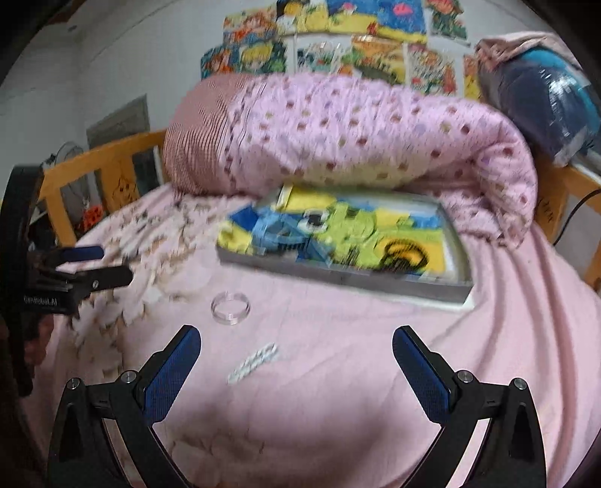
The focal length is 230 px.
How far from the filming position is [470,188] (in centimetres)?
36.3

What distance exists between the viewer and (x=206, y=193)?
0.573 metres

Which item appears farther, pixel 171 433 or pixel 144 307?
pixel 144 307

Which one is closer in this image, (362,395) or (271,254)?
(362,395)

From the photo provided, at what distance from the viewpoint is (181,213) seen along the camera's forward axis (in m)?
0.496

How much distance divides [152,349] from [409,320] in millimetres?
275

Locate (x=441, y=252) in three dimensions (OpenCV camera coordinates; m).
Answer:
(0.228, -0.015, 0.311)

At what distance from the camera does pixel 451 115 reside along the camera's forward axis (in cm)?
27.2

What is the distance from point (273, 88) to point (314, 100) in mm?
129

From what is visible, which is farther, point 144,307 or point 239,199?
point 239,199

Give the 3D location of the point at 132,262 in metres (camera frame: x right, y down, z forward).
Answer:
(-0.288, 0.002, 0.332)

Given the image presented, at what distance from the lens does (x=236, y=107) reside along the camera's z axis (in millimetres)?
443

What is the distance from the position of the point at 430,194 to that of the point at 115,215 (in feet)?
2.358

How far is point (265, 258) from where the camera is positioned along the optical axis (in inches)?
11.26

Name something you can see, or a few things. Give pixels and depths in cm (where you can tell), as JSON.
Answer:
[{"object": "blue shiny bag", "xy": [552, 109]}, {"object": "rolled pink dotted quilt", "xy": [357, 135], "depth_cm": 35.8}, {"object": "shallow grey tray", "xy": [338, 276], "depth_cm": 26.4}, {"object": "clear bangle", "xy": [230, 308]}]

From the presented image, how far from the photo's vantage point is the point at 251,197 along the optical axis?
0.523 metres

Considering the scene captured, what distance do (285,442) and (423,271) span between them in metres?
0.262

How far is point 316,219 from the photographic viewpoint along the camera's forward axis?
42.2 centimetres
